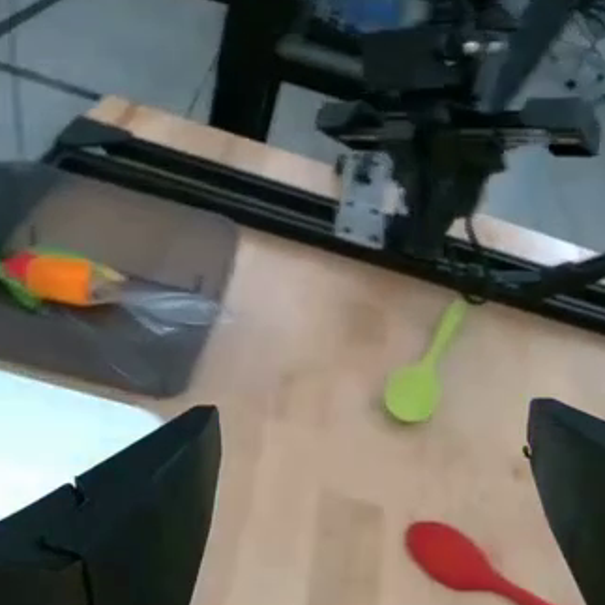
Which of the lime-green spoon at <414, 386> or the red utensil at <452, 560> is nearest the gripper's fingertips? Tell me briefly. The red utensil is nearer.
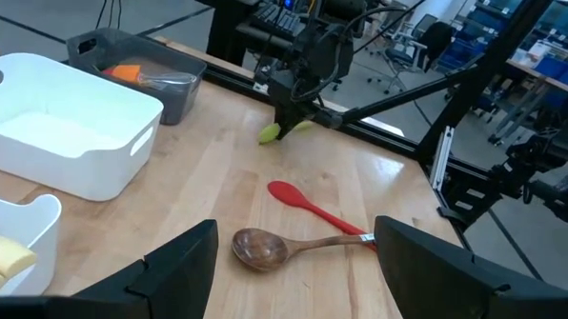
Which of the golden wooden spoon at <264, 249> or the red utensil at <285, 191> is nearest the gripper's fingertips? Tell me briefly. The golden wooden spoon is nearer.
